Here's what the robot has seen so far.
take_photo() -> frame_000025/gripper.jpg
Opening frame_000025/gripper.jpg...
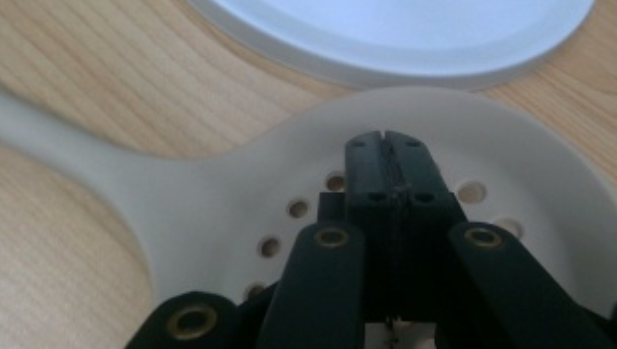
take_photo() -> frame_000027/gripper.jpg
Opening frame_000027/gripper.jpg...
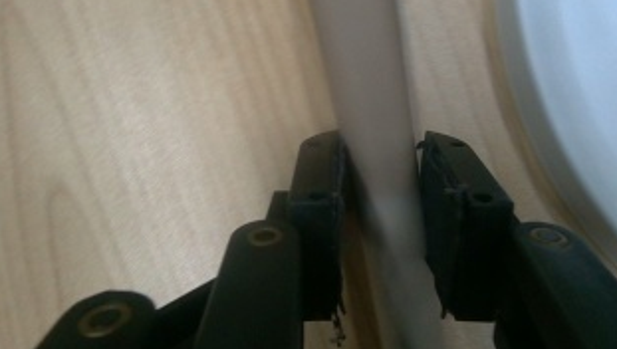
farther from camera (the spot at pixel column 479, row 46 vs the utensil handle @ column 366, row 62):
The spot at pixel column 479, row 46.
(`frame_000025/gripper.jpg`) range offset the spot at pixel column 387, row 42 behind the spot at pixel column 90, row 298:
3 cm.
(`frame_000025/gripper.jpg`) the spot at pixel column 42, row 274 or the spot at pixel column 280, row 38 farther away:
The spot at pixel column 280, row 38.
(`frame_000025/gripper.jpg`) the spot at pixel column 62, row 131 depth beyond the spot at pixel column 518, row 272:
7 cm.
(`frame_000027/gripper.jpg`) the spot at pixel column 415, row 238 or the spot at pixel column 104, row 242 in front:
The spot at pixel column 415, row 238.
